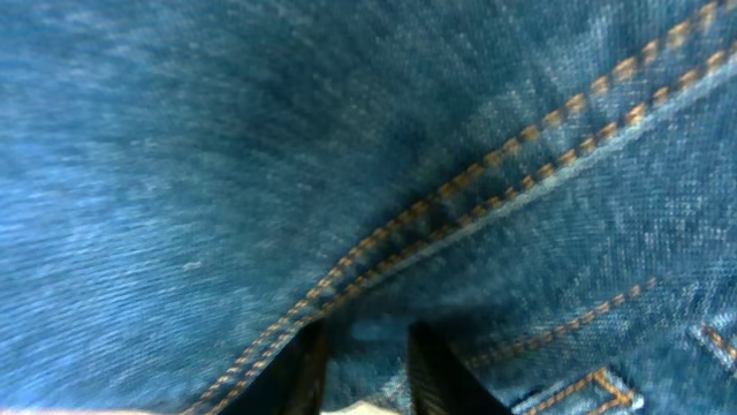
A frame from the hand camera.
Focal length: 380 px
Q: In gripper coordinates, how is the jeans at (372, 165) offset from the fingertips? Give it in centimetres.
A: right by 0.2; up by 4.8; back by 0.1
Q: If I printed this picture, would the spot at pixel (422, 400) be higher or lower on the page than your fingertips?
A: lower
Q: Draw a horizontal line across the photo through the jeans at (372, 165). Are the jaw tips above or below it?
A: below
